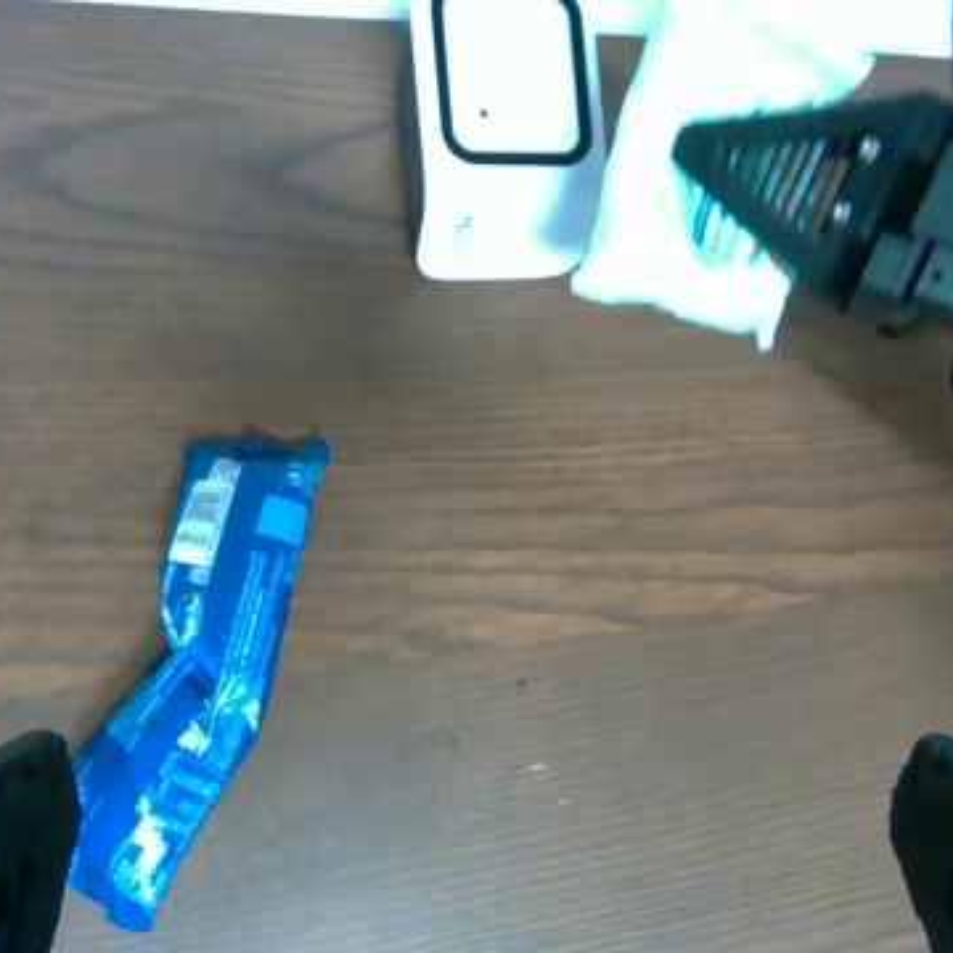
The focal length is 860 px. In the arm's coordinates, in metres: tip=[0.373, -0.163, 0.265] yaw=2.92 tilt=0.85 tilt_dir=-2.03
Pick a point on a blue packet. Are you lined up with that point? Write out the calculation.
Blue packet: at (170, 745)
Where the gripper would land if it went straight down: (301, 799)
Gap right in the picture ≈ -0.049 m
Gap up in the picture ≈ 0.018 m
Picture right, in the arm's axes = (cos(yaw), sin(yaw)) = (cos(2.92), sin(2.92)) = (-0.976, 0.220)
Picture up, in the arm's axes = (-sin(yaw), cos(yaw)) = (-0.220, -0.976)
Move = gap right · picture right + gap up · picture up = -0.049 · (-0.976, 0.220) + 0.018 · (-0.220, -0.976) = (0.044, -0.028) m
New position = tip + move = (0.373, -0.163) + (0.044, -0.028) = (0.417, -0.191) m
Length of the move = √(0.044² + (-0.028)²) = 0.052 m
Lined up (within 0.02 m)? 0.052 ≥ 0.02, so no
